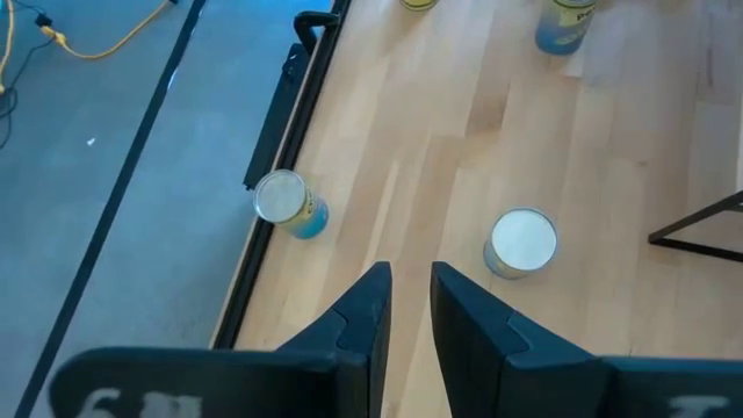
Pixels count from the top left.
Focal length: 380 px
Is the pixel column number of the white-topped can at (x=519, y=250) higher than that of the image's centre column?
Answer:
Yes
If a tool must reach the blue-labelled can at (x=290, y=207) from the side not facing the white-topped can at (x=519, y=250), is that right or left, from the camera's view?
Answer:
Left
